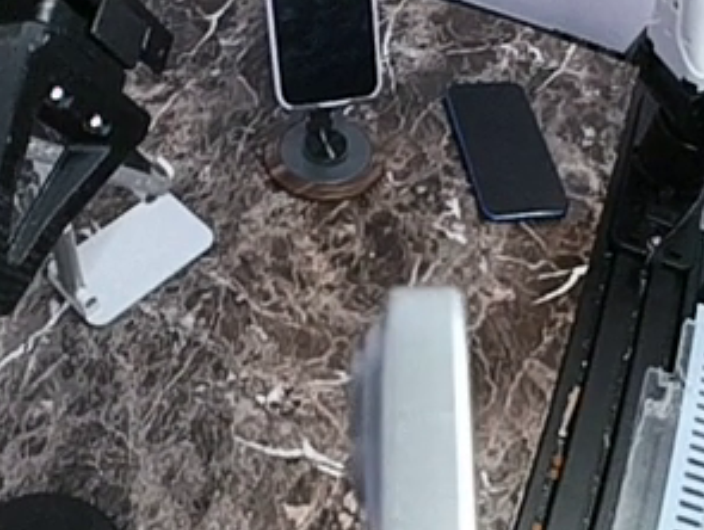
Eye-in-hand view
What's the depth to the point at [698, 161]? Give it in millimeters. roughly 585 millimeters
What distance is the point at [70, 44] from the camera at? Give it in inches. roughly 8.4 inches
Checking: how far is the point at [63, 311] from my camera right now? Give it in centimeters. roughly 54.1 centimeters
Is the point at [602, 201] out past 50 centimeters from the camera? yes
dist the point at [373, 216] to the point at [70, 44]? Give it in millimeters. roughly 406 millimeters
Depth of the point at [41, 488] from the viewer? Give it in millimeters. roughly 467 millimeters
